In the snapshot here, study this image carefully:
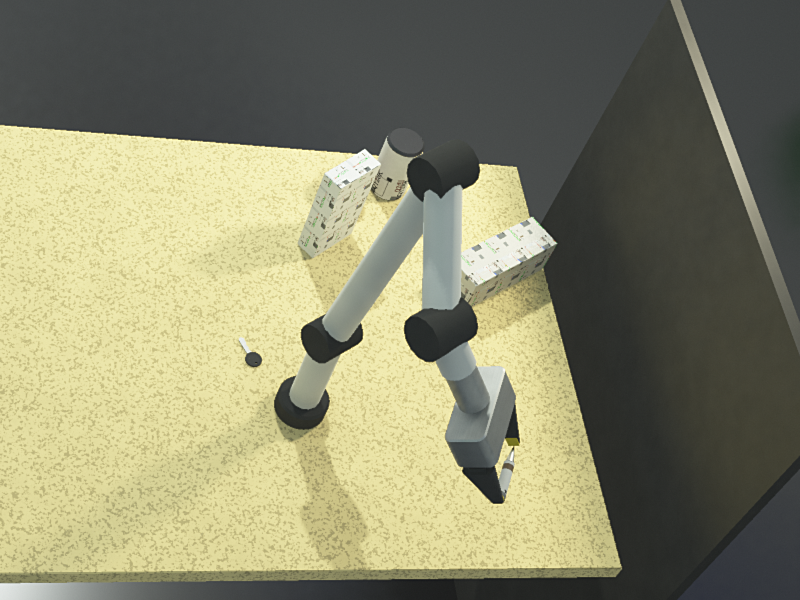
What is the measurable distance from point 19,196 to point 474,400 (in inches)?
36.30

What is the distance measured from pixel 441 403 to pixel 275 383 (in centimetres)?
26.9

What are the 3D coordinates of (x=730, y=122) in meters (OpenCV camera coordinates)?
(0.960, -0.516, 4.595)

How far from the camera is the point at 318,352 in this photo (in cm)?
225.4

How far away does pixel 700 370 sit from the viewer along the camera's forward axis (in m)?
2.45

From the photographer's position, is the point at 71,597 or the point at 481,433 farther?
the point at 71,597

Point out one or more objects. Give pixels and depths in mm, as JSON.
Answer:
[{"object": "box", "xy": [338, 203], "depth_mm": 2513}]

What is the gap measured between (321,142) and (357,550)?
1.93 m

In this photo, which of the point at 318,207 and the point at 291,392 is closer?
the point at 291,392

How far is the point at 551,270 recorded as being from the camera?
2.99 m

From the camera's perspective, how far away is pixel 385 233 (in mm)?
2047

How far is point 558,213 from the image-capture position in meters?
2.98

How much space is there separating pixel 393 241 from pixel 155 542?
560 millimetres

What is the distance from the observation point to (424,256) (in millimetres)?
1922

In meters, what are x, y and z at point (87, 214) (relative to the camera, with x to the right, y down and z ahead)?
(-0.499, -0.137, 2.526)

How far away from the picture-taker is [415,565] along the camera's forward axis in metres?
2.31

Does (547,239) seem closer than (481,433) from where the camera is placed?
No

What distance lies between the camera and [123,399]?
7.672 ft
